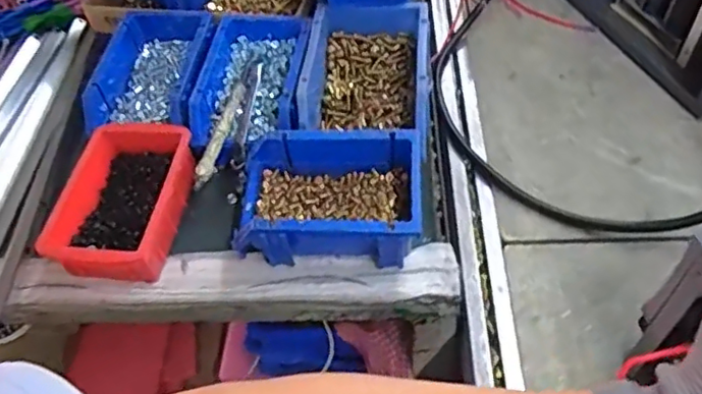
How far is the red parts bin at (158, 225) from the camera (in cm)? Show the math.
Opposite edges: (149, 123), (89, 277)
Real size ≈ 15.3 cm
Size in pixels = sqrt((149 - 89)^2 + (277 - 123)^2) = 165 px
Focal length ≈ 610 px
Distance = focal length * real size / size in pixels = 610 * 15.3 / 165 = 56.6 cm
